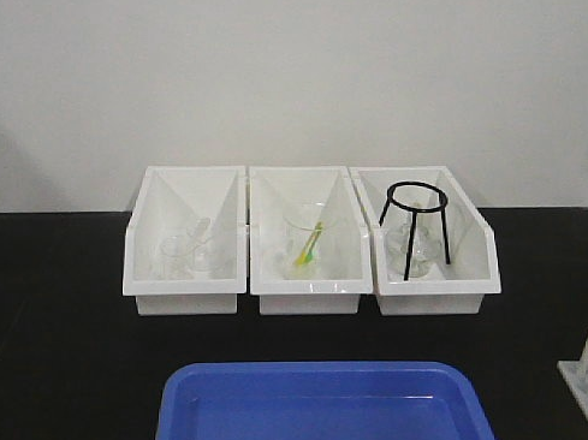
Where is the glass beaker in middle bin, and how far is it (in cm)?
(304, 229), 93.8 cm
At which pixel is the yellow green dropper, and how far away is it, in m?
(306, 257), 0.859 m
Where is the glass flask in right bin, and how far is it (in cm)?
(426, 262), 86.4 cm
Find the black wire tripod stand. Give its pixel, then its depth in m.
(391, 202), 0.927 m
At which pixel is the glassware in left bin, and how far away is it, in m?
(179, 256), 0.884 m
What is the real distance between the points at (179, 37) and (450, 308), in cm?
54.8
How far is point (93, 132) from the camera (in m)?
0.96
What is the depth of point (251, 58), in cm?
91.8
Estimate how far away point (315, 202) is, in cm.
93.8
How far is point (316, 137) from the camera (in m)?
0.97
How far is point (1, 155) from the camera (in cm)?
98.1
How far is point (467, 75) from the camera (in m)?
0.94
